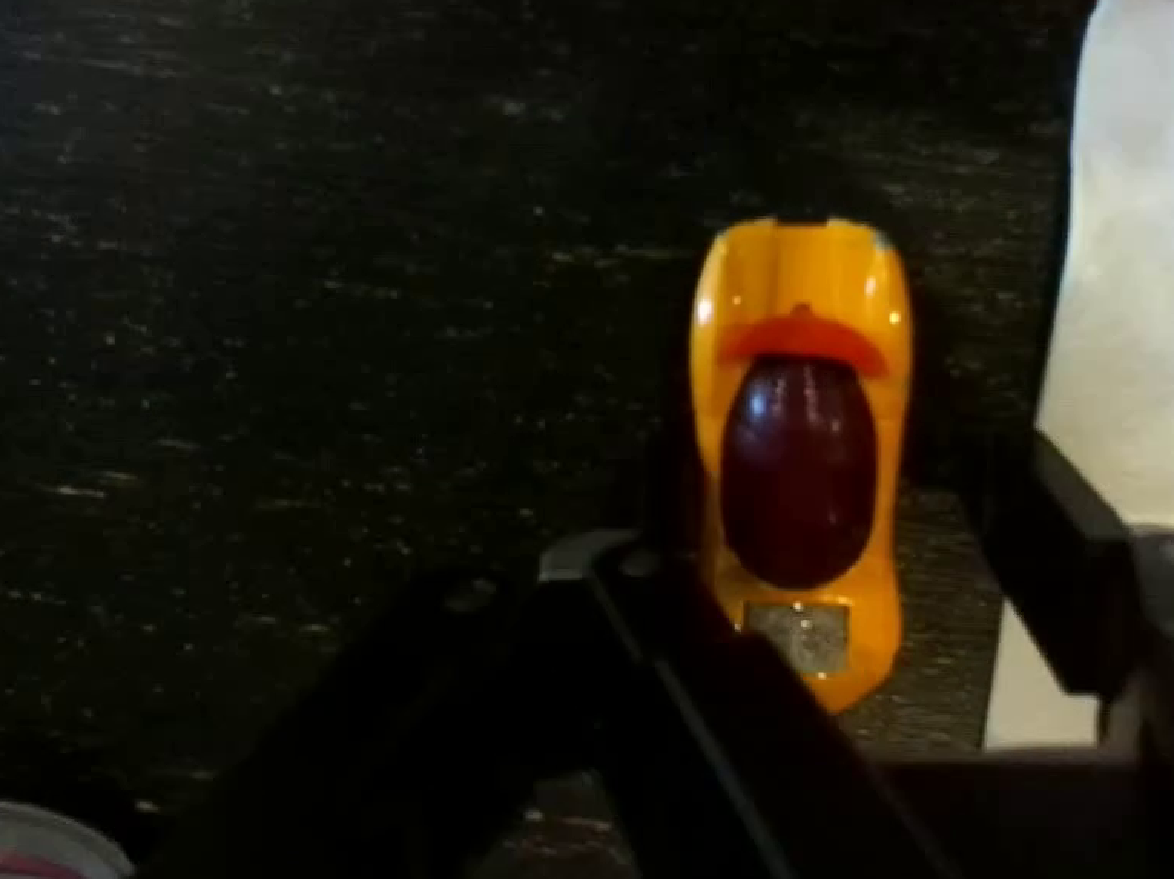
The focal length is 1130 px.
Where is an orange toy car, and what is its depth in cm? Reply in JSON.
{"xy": [797, 304], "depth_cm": 15.0}
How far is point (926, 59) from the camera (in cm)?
16.3
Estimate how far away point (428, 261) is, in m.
0.171
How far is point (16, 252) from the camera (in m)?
0.176
